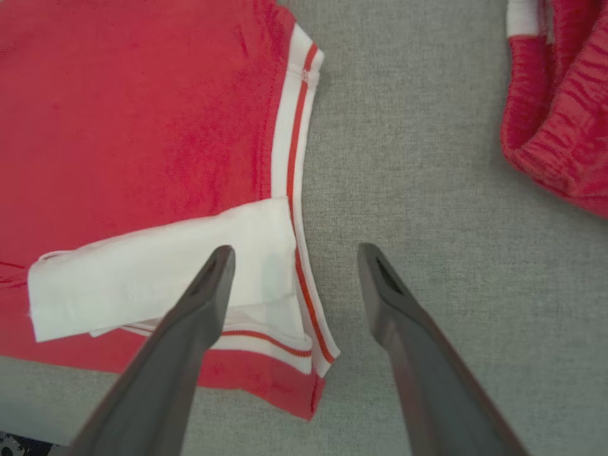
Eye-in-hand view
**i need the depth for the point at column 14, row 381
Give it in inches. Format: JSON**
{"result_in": 7.2}

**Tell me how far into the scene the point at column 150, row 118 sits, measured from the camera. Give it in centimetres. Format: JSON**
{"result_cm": 16.2}

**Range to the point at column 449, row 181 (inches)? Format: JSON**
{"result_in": 5.9}

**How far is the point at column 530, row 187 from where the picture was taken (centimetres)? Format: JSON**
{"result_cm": 14.6}

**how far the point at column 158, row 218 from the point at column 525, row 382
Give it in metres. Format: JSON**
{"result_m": 0.197}

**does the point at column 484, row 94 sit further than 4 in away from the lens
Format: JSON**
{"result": true}

